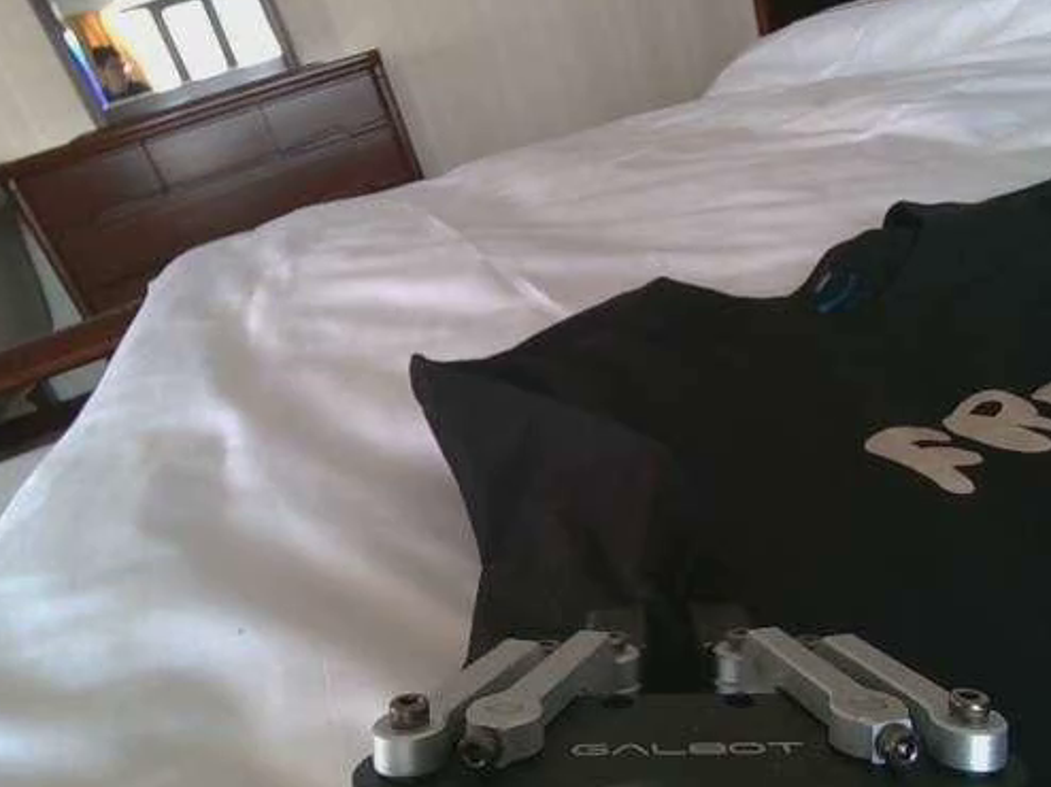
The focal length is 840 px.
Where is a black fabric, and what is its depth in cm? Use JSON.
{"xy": [628, 481], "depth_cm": 26.7}
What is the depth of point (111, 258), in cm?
252.0
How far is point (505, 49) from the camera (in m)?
3.15
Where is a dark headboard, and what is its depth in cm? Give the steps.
Pixel: (137, 194)
Edges: (40, 243), (398, 111)
Apparent size = √((398 - 40)² + (243 - 111)²) = 382 px
Real size ≈ 112.4 cm
Depth = focal length · real size / apparent size = 840 · 112.4 / 382 = 247.2 cm
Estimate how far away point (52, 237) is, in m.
2.45
